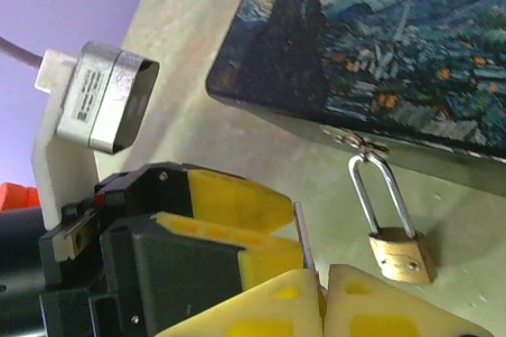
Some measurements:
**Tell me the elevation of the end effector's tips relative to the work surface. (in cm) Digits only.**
14.1

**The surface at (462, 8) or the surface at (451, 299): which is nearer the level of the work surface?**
surface at (451, 299)

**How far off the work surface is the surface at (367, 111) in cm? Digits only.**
8.5

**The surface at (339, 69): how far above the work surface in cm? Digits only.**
8.5

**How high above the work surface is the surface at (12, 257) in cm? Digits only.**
16.1

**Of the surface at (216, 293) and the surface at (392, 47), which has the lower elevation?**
surface at (392, 47)

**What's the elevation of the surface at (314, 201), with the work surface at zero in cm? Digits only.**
0.0

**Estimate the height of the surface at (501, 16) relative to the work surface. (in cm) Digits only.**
8.6

